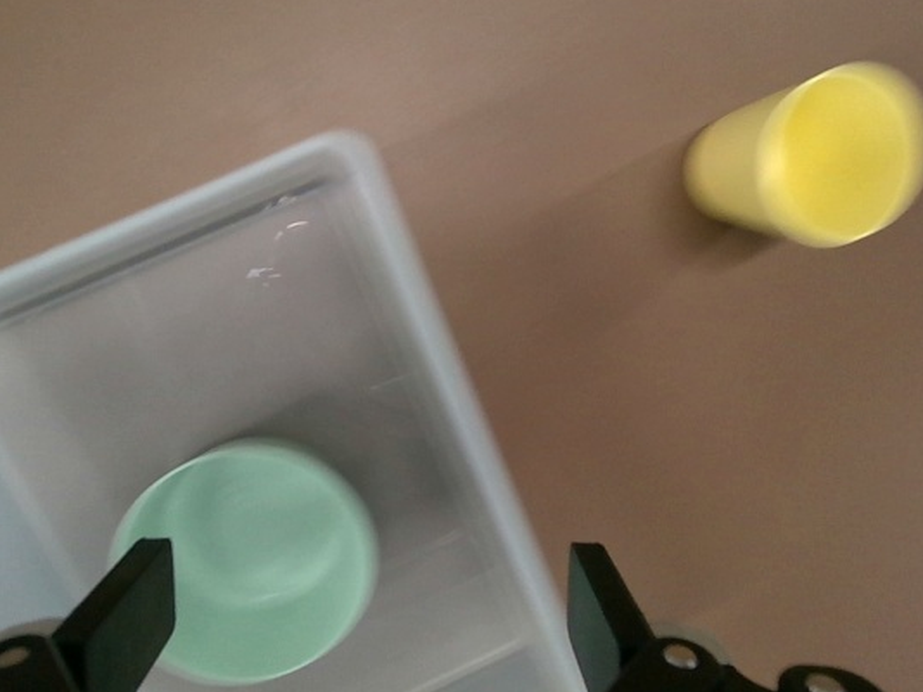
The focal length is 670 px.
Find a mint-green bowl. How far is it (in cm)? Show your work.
Location: (270, 533)
Endpoints: (203, 455), (300, 667)
Apparent span = √((300 - 203)² + (667 - 455)²) = 233 px
Actual span ≈ 11.8 cm
Depth = focal length × actual span / apparent span = 670 × 11.8 / 233 = 33.9 cm
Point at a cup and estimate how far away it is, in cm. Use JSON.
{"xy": [816, 163], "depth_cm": 34.0}
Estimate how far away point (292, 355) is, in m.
0.35
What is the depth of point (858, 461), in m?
0.41
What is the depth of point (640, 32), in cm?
34.6
